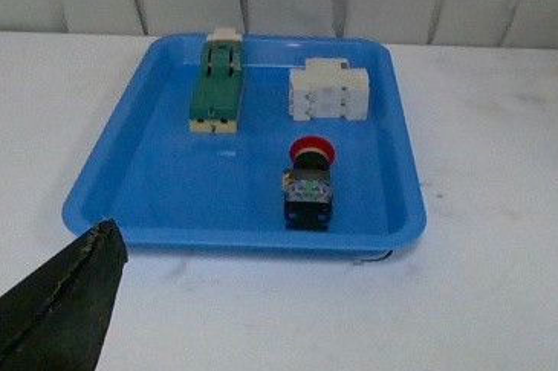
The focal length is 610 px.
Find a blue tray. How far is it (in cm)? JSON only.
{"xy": [181, 190], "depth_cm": 50.8}
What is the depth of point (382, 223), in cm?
47.7
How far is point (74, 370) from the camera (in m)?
0.084
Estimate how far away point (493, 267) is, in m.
0.443
